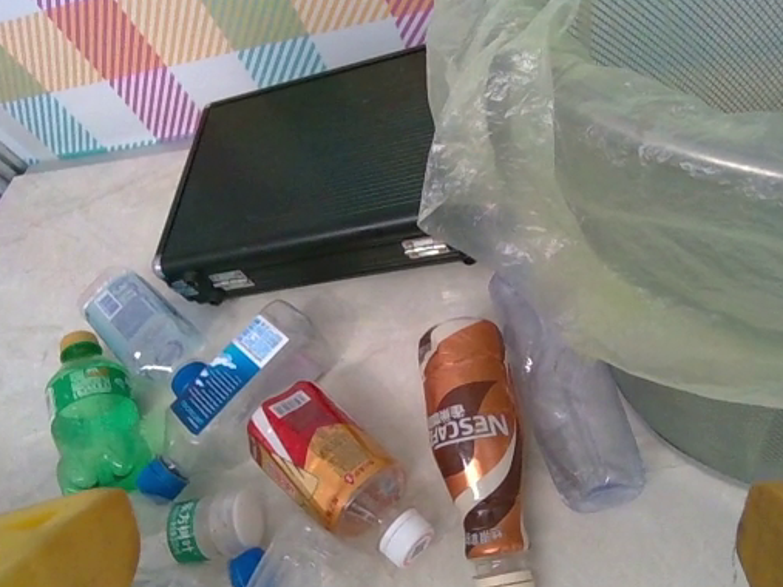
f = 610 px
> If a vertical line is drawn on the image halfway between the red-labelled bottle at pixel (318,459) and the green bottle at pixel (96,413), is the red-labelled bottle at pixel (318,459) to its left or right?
right
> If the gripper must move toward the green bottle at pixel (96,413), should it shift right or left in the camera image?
left
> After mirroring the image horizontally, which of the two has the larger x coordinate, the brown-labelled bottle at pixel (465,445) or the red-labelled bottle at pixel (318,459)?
the red-labelled bottle
